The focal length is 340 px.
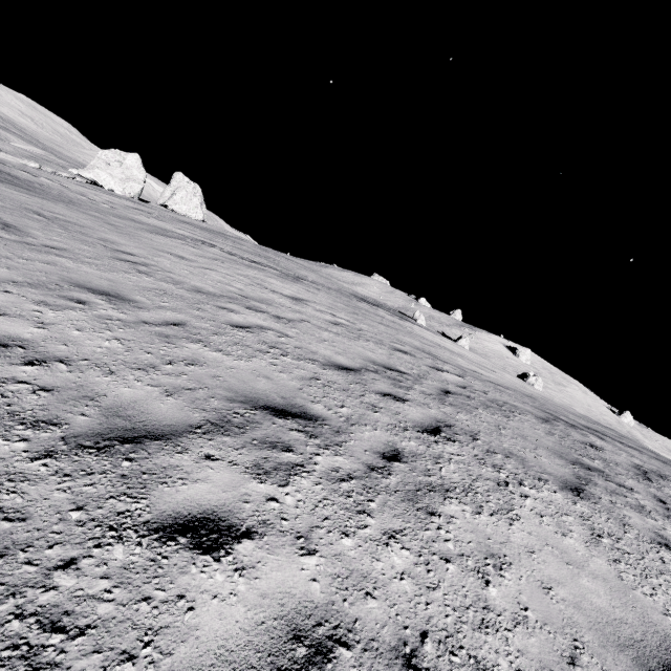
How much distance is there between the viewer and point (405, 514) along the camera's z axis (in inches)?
126

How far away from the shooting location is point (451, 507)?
352 cm

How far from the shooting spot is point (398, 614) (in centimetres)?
226

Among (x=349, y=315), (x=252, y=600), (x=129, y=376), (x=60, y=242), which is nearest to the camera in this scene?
(x=252, y=600)

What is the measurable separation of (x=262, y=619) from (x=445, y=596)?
1394 mm

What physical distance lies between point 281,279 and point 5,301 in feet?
34.7

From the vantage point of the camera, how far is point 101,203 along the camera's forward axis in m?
17.0

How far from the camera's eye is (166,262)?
9.81 m

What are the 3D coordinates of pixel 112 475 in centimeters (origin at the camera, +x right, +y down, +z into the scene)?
(-167, 105, 252)

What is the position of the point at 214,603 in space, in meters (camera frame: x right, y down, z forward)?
(-0.71, 1.56, 1.96)

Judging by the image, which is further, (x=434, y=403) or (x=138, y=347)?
(x=434, y=403)

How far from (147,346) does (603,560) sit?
5.97 meters

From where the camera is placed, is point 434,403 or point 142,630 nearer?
point 142,630

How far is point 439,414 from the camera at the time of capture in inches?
237

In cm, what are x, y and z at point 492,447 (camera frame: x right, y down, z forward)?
(251, 179, 538)

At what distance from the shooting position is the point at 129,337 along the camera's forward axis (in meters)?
4.68

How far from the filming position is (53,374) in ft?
11.1

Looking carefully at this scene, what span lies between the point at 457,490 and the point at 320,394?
7.26 feet

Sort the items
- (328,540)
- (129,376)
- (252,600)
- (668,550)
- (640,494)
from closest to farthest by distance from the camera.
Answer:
(252,600) → (328,540) → (129,376) → (668,550) → (640,494)

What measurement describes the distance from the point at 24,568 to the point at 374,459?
297 cm

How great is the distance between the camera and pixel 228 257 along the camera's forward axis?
15.1m

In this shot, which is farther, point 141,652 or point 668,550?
point 668,550

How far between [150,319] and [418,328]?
1682cm
